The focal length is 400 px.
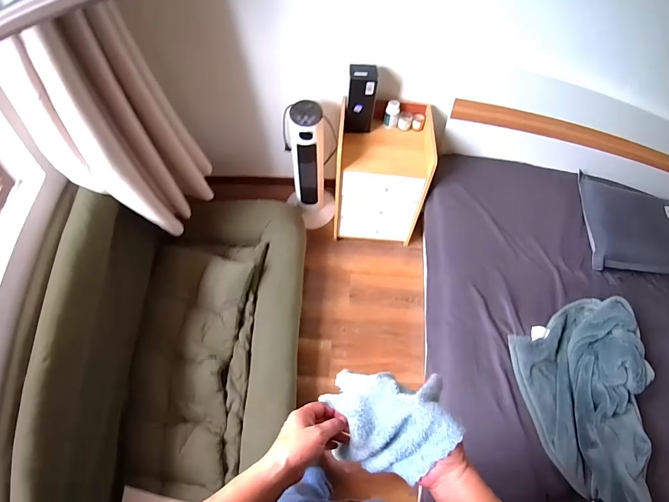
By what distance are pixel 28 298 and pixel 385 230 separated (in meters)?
1.338

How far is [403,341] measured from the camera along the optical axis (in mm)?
1542

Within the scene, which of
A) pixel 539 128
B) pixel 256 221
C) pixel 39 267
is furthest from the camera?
pixel 256 221

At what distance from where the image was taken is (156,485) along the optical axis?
1.122 meters

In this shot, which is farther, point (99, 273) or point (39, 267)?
point (99, 273)

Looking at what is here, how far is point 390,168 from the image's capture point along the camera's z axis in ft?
4.516

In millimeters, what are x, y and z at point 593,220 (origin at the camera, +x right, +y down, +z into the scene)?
(1038, -142, 1343)

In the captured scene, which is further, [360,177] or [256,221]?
[256,221]

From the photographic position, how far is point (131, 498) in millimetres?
1070

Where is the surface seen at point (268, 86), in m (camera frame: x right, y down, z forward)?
(-0.239, -0.608, 1.357)

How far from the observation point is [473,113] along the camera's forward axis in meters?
1.285

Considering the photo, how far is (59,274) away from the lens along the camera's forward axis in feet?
3.126

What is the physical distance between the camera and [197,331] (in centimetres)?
137.8

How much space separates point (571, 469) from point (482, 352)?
49.7cm

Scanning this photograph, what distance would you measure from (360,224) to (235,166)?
0.567 metres

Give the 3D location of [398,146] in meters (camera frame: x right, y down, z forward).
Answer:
(0.229, -0.382, 1.393)

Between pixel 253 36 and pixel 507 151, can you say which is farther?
pixel 507 151

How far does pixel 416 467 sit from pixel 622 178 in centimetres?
170.5

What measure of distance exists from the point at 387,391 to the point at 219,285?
106.0 centimetres

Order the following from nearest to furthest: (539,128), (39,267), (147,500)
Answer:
(39,267) < (147,500) < (539,128)

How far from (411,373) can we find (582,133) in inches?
45.93

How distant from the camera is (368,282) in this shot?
5.471ft

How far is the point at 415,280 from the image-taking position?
1.687 m
